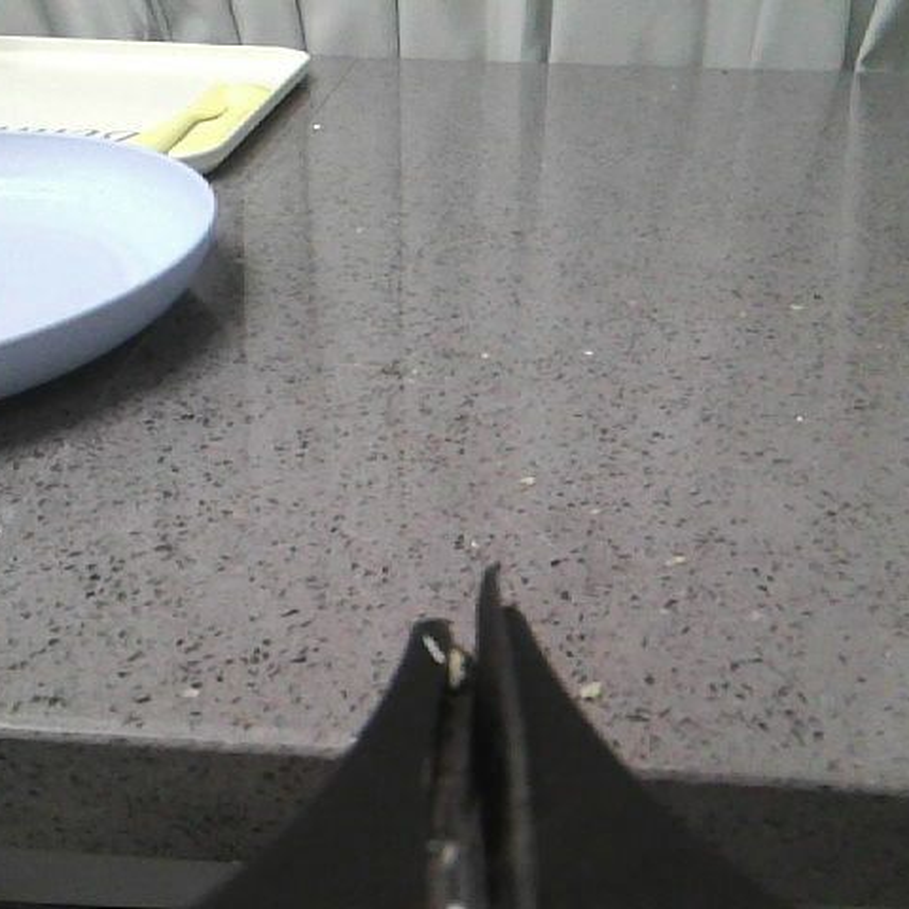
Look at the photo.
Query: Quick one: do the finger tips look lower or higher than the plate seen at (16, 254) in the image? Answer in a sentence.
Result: The finger tips are lower in the image.
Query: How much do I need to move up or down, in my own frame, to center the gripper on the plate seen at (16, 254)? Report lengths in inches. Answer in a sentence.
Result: The plate seen at (16, 254) is 0.3 in up.
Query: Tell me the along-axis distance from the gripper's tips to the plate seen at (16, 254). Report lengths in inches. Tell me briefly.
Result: Something like 10.3 in.
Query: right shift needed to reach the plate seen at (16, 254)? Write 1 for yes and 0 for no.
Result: 0
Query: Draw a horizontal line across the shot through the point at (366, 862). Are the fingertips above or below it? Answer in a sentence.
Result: In the shot, the fingertips are above the point at (366, 862).
